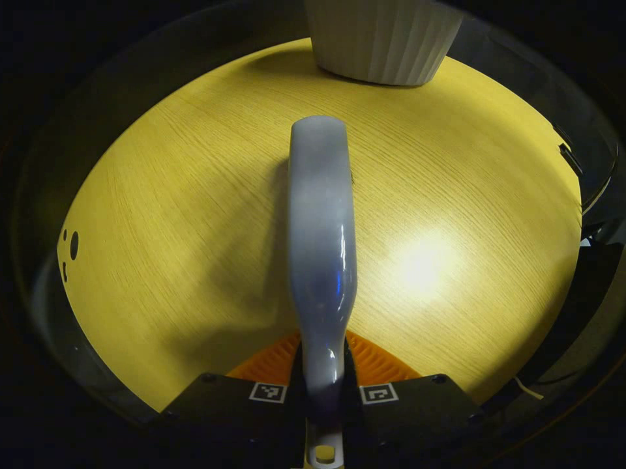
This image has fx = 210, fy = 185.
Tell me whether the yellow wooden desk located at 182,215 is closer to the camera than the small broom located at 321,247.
no
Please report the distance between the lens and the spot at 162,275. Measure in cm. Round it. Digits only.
15
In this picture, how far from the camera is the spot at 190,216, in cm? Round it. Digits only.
16
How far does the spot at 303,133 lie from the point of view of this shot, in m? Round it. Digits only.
0.11
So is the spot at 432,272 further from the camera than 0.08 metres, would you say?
yes
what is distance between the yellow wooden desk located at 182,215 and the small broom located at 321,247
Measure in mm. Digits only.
140
